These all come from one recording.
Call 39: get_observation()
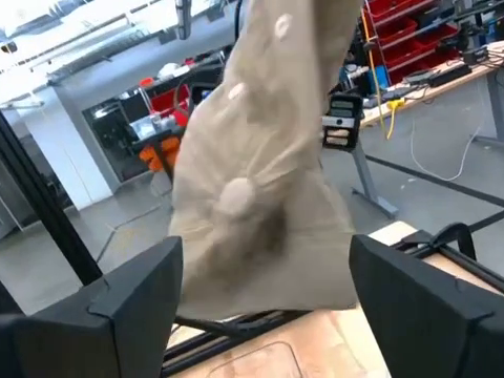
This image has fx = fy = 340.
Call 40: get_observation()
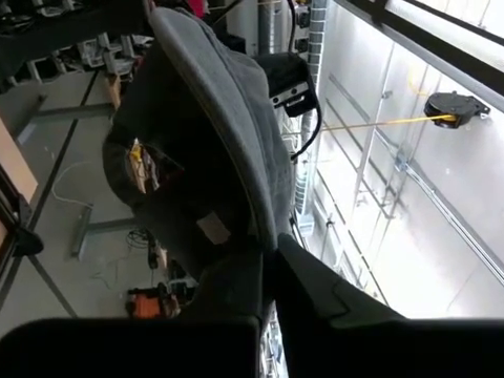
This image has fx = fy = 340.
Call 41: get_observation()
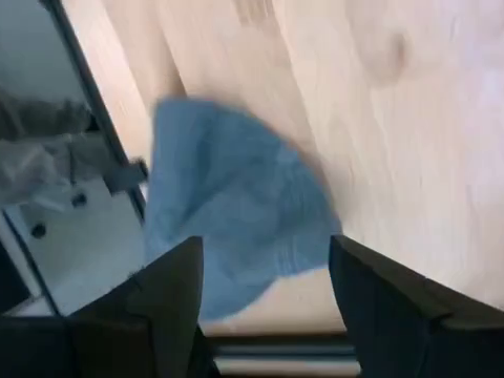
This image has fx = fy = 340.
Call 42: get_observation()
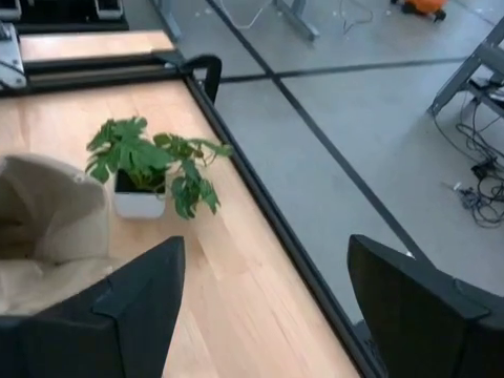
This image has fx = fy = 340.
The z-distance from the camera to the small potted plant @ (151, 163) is 0.37 meters.
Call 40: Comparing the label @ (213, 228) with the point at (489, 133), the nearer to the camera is the label @ (213, 228).
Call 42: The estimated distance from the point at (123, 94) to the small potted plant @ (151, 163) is 0.31 meters.
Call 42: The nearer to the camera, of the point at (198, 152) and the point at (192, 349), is the point at (192, 349).
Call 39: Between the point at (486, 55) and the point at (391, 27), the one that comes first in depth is the point at (486, 55).
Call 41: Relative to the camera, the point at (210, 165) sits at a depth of 0.27 meters.
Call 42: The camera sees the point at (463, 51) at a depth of 3.45 meters.
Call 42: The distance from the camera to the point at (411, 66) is 2.98 meters.
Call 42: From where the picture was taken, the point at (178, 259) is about 0.09 meters away.
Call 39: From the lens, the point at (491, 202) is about 2.30 meters away.
